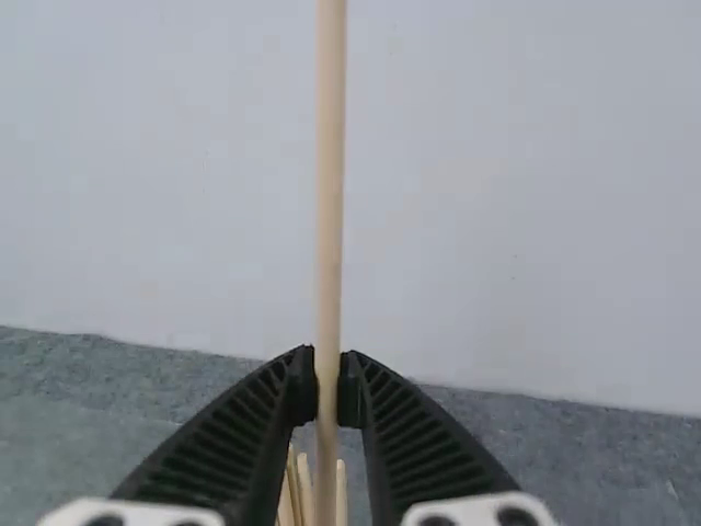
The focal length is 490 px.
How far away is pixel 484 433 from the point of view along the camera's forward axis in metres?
0.413

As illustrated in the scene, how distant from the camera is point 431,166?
38.3 cm

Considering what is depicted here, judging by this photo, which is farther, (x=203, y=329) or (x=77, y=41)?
(x=203, y=329)

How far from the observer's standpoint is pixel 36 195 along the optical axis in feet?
1.474

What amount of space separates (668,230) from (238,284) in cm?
36.6

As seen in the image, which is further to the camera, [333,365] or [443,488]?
[333,365]

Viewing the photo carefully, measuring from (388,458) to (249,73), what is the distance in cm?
34.2

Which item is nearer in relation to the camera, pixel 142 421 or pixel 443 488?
pixel 443 488

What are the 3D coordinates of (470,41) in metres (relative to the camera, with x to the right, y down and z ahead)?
(0.074, -0.150, 0.335)

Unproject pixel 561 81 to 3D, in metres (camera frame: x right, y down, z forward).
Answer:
(0.137, -0.125, 0.340)

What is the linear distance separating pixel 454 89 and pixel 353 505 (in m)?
0.302

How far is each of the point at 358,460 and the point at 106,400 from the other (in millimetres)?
234

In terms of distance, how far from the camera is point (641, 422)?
43.3 cm

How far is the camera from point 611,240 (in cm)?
39.3

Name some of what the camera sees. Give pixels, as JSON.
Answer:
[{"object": "wooden chopstick", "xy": [330, 197]}]

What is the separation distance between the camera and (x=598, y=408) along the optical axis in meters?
0.445

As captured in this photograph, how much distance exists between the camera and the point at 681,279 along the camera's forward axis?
0.401 m

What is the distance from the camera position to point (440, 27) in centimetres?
33.4
